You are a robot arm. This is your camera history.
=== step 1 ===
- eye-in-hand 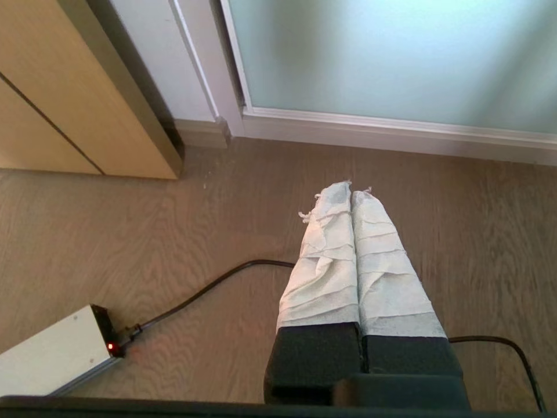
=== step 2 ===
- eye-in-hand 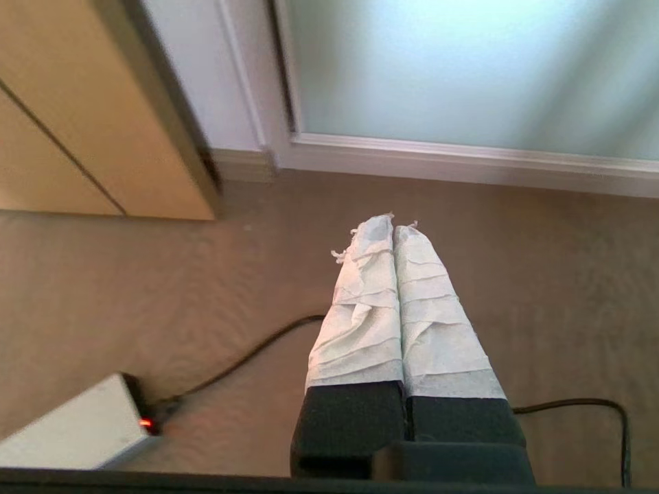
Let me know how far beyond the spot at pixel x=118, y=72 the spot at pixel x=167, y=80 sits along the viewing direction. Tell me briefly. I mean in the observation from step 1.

About 14.1 cm.

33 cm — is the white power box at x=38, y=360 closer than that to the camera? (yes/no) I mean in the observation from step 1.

no

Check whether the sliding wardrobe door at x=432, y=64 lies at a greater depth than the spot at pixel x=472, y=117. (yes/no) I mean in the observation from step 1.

no

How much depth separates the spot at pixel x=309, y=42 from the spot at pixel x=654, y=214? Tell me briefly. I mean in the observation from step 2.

by 19.4 cm

